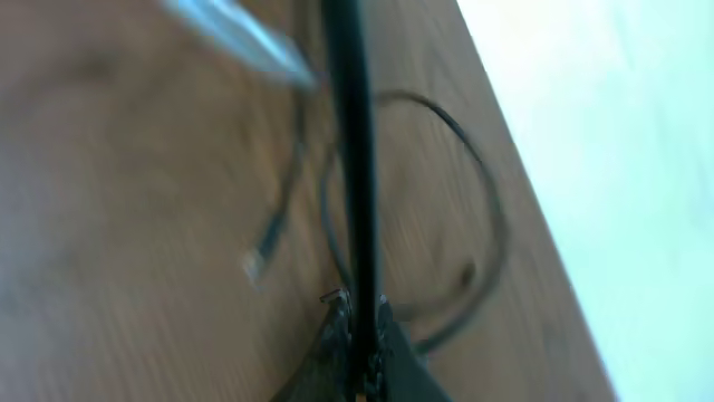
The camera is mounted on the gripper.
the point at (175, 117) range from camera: 8 in
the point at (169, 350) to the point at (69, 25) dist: 7 in
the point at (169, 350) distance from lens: 7 in
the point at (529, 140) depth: 18 in
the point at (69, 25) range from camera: 8 in
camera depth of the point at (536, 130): 17 in
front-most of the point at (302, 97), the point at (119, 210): the point at (119, 210)
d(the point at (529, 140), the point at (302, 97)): 12 in
